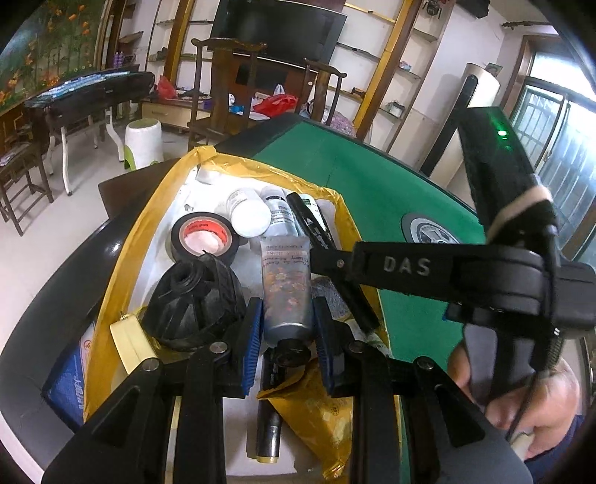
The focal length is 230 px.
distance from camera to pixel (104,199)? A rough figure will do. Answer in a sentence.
That's 57 centimetres.
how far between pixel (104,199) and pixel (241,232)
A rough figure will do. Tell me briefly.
Roughly 68 centimetres.
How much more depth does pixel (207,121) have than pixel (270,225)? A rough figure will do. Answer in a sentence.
Pixel (207,121) is farther by 89 centimetres.
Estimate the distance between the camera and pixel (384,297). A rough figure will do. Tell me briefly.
24 centimetres from the camera.
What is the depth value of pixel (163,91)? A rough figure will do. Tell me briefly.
177 centimetres from the camera.
